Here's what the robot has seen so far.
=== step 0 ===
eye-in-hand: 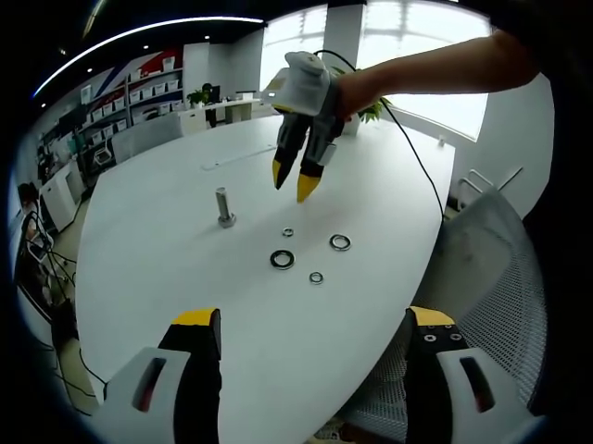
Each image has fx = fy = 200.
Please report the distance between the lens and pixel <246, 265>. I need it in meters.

0.26 m

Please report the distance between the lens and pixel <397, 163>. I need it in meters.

0.64 m

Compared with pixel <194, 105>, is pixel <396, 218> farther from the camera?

no

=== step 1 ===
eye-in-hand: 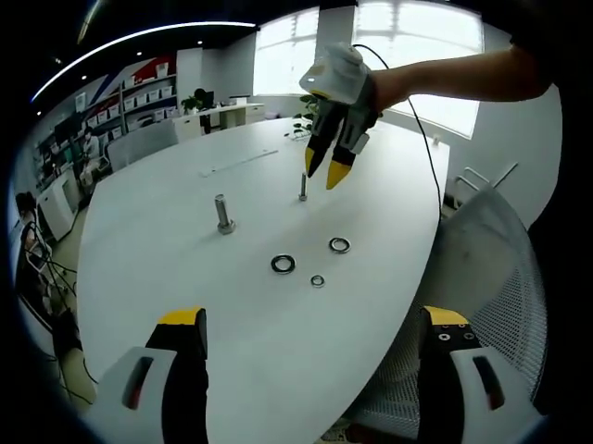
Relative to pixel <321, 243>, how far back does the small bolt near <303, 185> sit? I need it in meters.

0.08 m

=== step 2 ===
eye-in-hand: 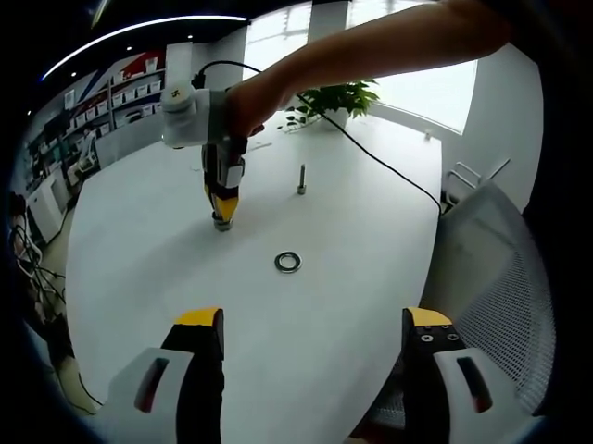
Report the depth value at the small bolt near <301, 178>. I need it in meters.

0.37 m

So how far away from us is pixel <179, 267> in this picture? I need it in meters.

0.23 m

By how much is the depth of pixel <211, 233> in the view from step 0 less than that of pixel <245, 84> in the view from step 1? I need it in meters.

2.91 m

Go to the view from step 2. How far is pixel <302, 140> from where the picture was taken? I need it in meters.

0.69 m

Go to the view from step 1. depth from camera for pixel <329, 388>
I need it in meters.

0.15 m

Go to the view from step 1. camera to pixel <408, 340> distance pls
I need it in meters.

0.18 m

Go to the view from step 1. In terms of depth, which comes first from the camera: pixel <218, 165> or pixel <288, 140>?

pixel <218, 165>

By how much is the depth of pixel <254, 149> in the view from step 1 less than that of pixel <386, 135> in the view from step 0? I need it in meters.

0.35 m

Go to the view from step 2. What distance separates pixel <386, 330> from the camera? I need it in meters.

0.19 m

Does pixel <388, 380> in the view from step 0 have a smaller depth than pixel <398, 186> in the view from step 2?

yes

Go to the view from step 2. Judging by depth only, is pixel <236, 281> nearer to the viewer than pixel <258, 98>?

no

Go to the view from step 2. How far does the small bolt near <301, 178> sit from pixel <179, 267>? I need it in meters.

0.27 m

